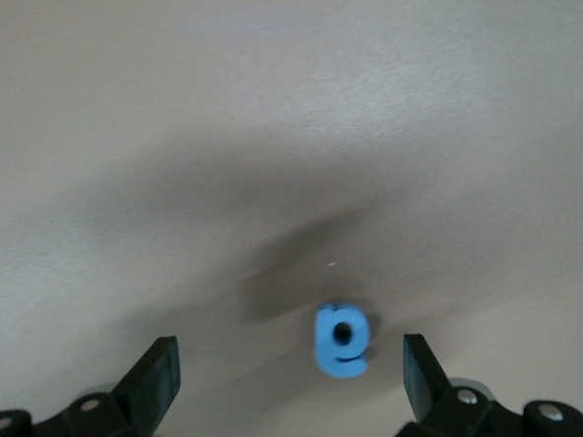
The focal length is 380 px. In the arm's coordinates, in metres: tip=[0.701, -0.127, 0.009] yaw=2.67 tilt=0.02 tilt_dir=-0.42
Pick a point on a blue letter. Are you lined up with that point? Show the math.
Blue letter: pixel (342, 328)
Going straight down, the gripper lands at: (294, 327)
Error right in the picture ~ 0.022 m
Error up in the picture ~ 0.000 m
Picture right, in the arm's axes = (cos(yaw), sin(yaw)) = (cos(2.67), sin(2.67)) = (-0.891, 0.454)
Picture up, in the arm's axes = (-sin(yaw), cos(yaw)) = (-0.454, -0.891)
Move = error right * picture right + error up * picture up = 0.022 * (-0.891, 0.454) + 0.000 * (-0.454, -0.891) = (-0.020, 0.010) m
Goal = tip + move = (0.701, -0.127) + (-0.020, 0.010) = (0.681, -0.117) m
Distance to move = sqrt((-0.020)**2 + 0.010**2) = 0.022 m
Lined up (within 0.02 m)? 0.022 >= 0.02, so no
